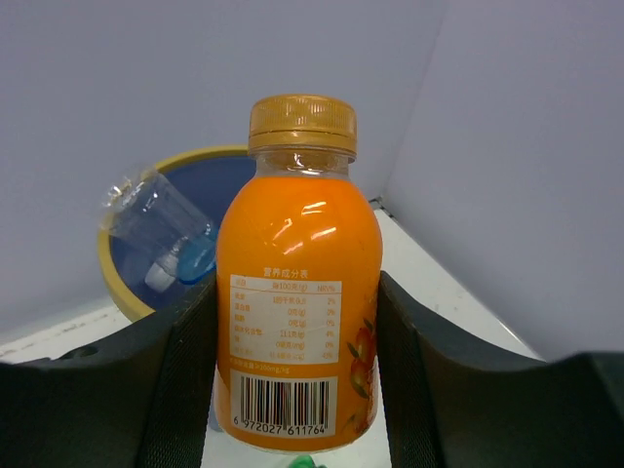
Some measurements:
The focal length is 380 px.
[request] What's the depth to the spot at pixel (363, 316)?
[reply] 12.3 centimetres
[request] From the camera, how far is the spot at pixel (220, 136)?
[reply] 53.5 centimetres
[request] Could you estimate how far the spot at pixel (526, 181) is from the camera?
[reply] 60.1 centimetres
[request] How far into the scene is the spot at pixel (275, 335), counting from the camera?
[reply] 11.5 centimetres
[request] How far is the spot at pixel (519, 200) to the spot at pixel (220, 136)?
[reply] 48.1 centimetres
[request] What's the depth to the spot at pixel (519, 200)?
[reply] 61.8 centimetres
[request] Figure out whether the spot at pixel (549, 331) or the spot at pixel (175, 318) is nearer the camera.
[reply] The spot at pixel (175, 318)
